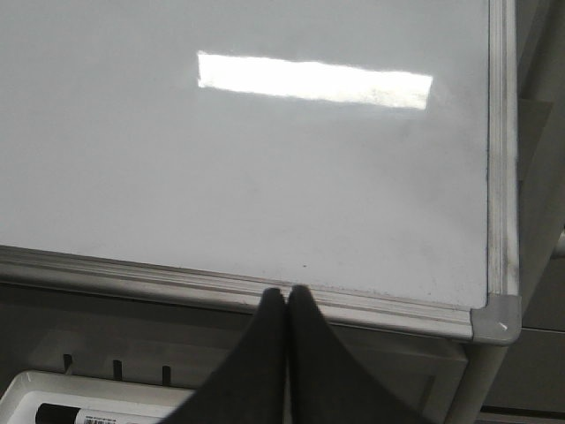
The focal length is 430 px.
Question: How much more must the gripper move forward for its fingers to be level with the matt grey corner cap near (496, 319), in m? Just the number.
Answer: 0.125

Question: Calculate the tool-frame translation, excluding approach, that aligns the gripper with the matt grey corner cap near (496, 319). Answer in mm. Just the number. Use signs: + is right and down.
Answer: [131, 90]

